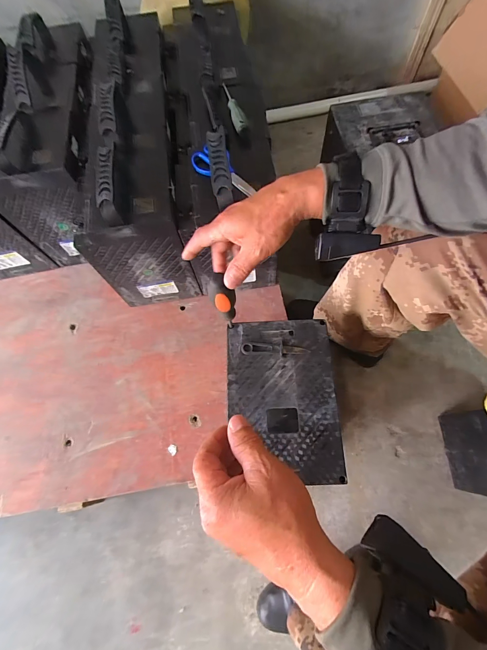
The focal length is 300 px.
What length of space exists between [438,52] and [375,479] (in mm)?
1221

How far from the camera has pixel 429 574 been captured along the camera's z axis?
217mm

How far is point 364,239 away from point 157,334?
509 mm

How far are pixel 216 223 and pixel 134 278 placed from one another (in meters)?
0.334

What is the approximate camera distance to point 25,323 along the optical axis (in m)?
0.742

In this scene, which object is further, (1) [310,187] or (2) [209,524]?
(1) [310,187]

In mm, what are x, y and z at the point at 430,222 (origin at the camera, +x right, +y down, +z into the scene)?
(191, -104, 305)

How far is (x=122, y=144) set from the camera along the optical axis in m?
0.543

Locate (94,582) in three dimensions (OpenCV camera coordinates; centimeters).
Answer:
(-30.9, 53.5, 62.0)

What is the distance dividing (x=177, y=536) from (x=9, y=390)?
1.605 ft

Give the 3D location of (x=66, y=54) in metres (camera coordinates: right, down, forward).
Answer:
(-0.389, -0.594, 0.694)

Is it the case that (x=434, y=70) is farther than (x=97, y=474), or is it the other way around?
(x=434, y=70)

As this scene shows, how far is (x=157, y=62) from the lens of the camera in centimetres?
64.5

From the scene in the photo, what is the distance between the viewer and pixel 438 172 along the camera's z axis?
281 millimetres

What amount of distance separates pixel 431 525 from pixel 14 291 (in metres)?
1.117

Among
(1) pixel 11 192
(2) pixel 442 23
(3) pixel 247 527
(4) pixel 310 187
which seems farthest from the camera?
(2) pixel 442 23

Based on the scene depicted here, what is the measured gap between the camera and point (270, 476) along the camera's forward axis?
227mm

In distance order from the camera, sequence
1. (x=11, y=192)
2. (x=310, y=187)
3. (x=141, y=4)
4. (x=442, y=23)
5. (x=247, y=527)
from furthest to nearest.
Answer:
1. (x=442, y=23)
2. (x=141, y=4)
3. (x=11, y=192)
4. (x=310, y=187)
5. (x=247, y=527)

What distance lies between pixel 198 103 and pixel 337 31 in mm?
669

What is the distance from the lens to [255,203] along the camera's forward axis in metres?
0.329

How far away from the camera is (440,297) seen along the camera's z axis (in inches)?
14.62

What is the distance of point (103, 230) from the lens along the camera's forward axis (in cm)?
49.6

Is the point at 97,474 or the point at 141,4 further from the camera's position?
the point at 141,4
